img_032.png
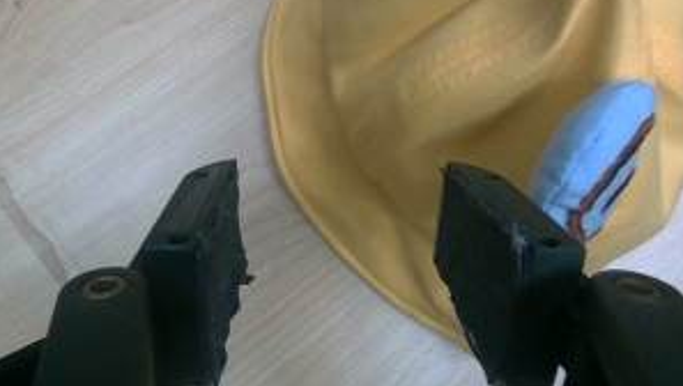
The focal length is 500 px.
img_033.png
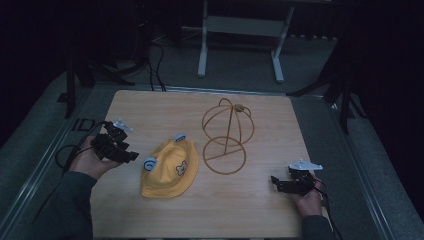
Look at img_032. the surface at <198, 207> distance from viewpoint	0.086 m
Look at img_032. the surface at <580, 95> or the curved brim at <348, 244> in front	The surface at <580, 95>
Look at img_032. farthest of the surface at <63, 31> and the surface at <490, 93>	The surface at <63, 31>
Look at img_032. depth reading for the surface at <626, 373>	0.060 m
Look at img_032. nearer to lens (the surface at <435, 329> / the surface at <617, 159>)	The surface at <617, 159>
